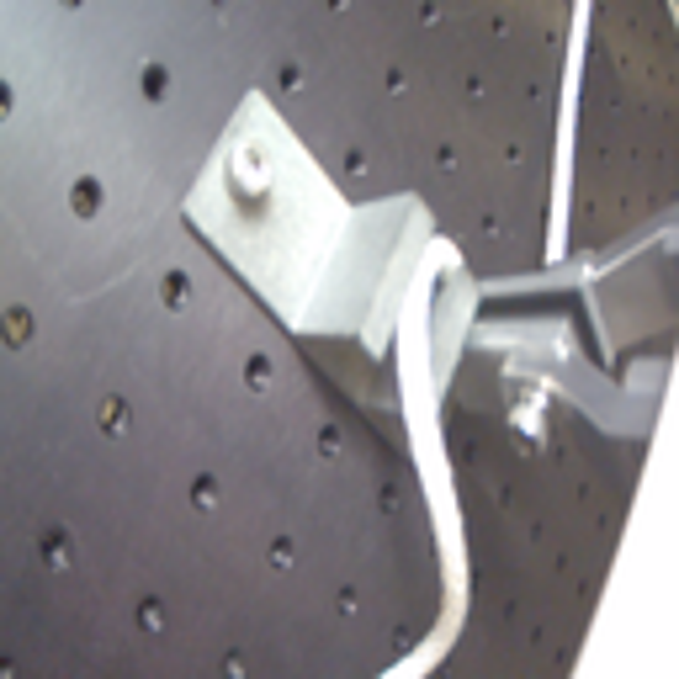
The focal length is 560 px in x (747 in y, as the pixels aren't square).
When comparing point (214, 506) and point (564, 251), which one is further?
point (564, 251)

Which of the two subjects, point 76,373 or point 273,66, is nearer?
point 76,373

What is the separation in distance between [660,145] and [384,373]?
221mm

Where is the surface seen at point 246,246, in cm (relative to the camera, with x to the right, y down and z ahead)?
(-2.2, -1.6, 12.1)

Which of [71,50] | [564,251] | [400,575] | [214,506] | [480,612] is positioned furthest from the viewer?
[564,251]

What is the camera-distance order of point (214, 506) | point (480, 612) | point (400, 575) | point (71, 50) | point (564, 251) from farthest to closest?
point (564, 251) > point (480, 612) > point (400, 575) > point (214, 506) > point (71, 50)

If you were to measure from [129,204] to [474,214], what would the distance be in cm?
10.5

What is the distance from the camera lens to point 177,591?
0.382 feet

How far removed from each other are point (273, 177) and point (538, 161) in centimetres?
11.1

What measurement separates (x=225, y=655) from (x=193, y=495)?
0.031 m

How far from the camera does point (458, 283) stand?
0.129m

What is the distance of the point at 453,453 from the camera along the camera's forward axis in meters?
0.167

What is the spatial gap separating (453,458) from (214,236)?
0.295 feet

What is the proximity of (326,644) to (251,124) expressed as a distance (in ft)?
0.331

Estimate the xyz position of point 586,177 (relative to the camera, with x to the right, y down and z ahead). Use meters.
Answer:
(0.099, -0.051, 0.211)

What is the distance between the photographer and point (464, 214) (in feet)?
0.548

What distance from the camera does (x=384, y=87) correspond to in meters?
0.148

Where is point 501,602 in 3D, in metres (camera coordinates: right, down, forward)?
(0.056, 0.069, 0.185)

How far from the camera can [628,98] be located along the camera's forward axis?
9.38 inches

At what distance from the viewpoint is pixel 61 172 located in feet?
0.328

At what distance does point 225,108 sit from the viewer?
121 mm

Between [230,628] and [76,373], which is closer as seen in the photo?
[76,373]

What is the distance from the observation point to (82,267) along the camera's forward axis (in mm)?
103
